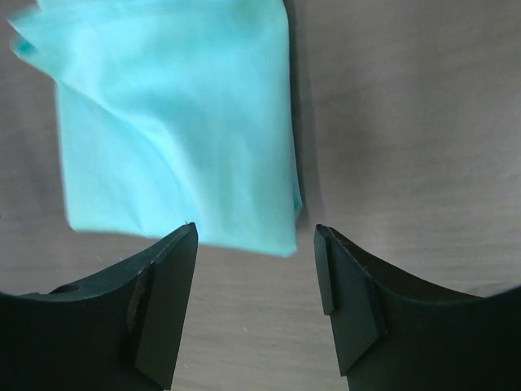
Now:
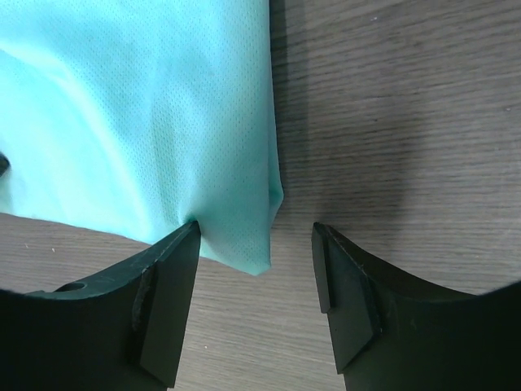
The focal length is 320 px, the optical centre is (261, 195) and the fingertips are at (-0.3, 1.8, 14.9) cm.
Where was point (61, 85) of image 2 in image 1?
[150, 137]
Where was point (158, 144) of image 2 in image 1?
[221, 173]
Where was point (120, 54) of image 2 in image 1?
[198, 116]
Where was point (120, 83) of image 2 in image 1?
[198, 134]
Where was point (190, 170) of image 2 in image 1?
[240, 186]
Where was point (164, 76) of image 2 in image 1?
[226, 129]
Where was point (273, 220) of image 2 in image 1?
[297, 220]
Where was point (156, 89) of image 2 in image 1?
[221, 137]
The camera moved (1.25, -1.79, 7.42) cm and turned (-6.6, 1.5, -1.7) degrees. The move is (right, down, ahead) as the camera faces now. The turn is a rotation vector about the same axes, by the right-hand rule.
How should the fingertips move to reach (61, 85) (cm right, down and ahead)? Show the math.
In image 1: (150, 137)
Lens distortion: small
With the camera's turn undone = (150, 137) rotated by (6.6, -1.5, 1.7) degrees = (140, 94)
Parallax in x = 140 - 61 = 79 px
Pixels from centre = 140 - 261 = -121 px
Depth = (focal length * move right - pixels from centre * move ahead) / parallax = (320 * 1.25 - (-121) * 7.42) / 79 = (400 - (-897.82)) / 79 = 1297.82 / 79 = 16.4 cm
Right of the camera: about -10.4 cm
Down from the camera: about -5.7 cm
Offset = (right, down, depth) - fingertips = (-10.4, -5.7, 16.4) - (-0.3, 1.8, 14.9) = (-10.1, -7.5, 1.5) cm
Would closing now pinch that exact spot? no
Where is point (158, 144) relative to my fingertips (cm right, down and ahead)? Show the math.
In image 1: (221, 173)
Lens distortion: small
With the camera's turn undone = (221, 173) rotated by (6.6, -1.5, 1.7) degrees = (213, 134)
Parallax in x = 213 - 158 = 55 px
Pixels from centre = 213 - 261 = -48 px
Depth = (focal length * move right - pixels from centre * move ahead) / parallax = (320 * 1.25 - (-48) * 7.42) / 55 = (400 - (-356.16)) / 55 = 756.16 / 55 = 13.7 cm
Right of the camera = (x - centre x) * depth / focal length = (158 - 261) * 13.7 / 320 = -4.4 cm
Down from the camera = (y - centre y) * depth / focal length = (144 - 195) * 13.7 / 320 = -2.2 cm
Offset = (right, down, depth) - fingertips = (-4.4, -2.2, 13.7) - (-0.3, 1.8, 14.9) = (-4.1, -4.0, -1.2) cm
Would closing now pinch that exact spot? no
